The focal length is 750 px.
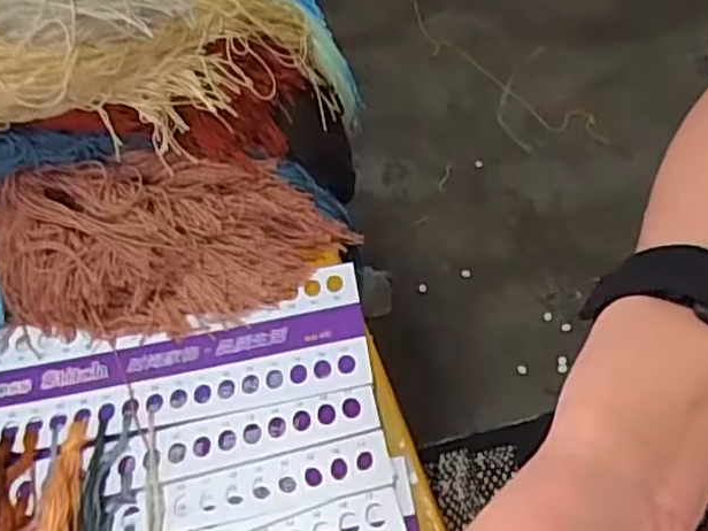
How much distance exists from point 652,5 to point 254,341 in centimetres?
115.4

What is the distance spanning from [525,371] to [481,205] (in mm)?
286

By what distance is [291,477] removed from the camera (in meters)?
0.375

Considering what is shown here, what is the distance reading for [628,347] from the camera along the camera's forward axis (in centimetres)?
22.8

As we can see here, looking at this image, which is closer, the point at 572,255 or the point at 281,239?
the point at 281,239

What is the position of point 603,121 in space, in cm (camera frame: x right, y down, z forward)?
(40.2, -23.2, 119.2)

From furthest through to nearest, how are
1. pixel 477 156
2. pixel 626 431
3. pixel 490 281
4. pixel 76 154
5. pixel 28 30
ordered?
pixel 477 156 > pixel 490 281 > pixel 76 154 > pixel 28 30 > pixel 626 431

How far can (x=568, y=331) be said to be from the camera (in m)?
1.030

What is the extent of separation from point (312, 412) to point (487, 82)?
3.149 ft

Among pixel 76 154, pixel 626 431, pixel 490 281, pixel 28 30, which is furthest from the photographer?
pixel 490 281

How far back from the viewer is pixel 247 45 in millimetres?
429

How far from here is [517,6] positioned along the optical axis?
4.211ft

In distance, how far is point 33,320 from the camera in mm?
438

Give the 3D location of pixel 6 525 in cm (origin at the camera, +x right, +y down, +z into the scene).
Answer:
(-17.0, 12.7, 36.8)

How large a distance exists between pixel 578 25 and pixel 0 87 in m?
1.115

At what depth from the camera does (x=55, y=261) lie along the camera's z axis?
1.369ft

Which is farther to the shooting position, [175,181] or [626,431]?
[175,181]

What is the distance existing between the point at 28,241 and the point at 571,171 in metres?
0.918

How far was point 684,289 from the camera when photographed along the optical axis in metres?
0.251

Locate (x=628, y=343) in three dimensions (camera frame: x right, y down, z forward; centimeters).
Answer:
(8.5, 2.4, 23.0)

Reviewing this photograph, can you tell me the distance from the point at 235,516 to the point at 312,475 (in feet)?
0.138

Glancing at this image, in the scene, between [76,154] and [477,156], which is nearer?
[76,154]

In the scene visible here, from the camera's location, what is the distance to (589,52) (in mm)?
1271
